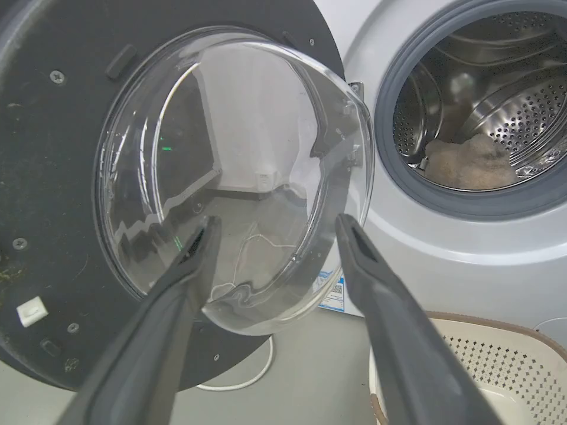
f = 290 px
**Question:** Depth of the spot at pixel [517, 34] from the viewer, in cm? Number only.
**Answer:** 62

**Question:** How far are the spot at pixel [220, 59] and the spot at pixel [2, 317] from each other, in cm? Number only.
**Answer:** 25

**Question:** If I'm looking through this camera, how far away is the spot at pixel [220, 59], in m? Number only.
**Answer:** 0.25

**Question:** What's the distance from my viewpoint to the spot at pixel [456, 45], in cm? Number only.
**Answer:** 67

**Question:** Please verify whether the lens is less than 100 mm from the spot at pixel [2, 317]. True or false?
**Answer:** false

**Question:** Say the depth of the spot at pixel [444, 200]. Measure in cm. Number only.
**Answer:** 52

